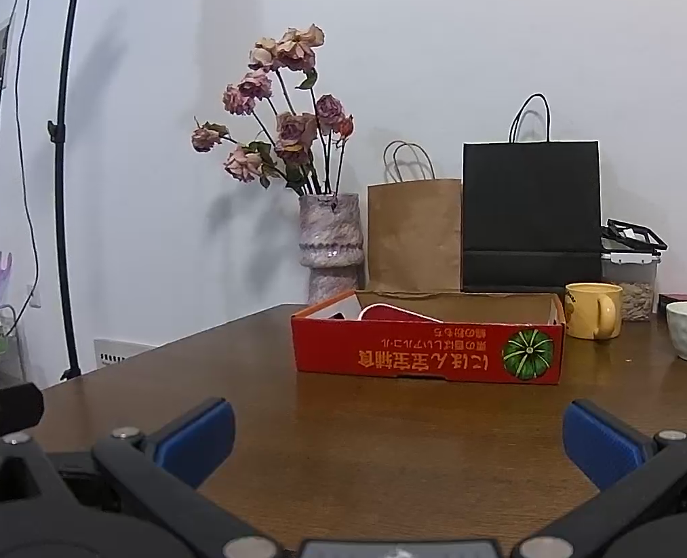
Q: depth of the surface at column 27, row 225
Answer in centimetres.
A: It's roughly 162.8 centimetres from the lens.
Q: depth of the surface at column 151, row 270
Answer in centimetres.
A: It's roughly 136.3 centimetres from the lens.
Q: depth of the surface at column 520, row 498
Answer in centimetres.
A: It's roughly 30.5 centimetres from the lens.
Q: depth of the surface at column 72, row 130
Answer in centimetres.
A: It's roughly 146.3 centimetres from the lens.
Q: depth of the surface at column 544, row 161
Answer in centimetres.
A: It's roughly 82.1 centimetres from the lens.
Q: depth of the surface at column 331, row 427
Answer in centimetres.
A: It's roughly 45.4 centimetres from the lens.
